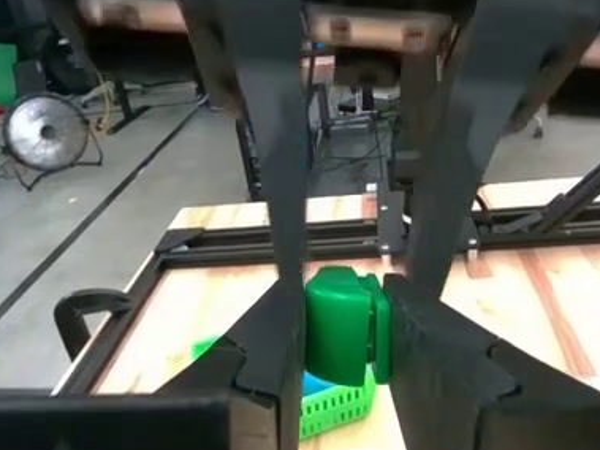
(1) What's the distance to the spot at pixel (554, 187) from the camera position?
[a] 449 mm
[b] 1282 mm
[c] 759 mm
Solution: c
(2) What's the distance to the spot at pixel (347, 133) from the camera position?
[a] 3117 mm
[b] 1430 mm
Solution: a
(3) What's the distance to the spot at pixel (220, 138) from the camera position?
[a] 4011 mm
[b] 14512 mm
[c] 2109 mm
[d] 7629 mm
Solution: a
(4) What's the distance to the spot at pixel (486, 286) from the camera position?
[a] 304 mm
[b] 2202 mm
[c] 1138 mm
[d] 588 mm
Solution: d
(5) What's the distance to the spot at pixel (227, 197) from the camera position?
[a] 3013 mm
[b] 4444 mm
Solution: a
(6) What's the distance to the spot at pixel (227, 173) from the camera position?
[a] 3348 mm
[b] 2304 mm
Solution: a
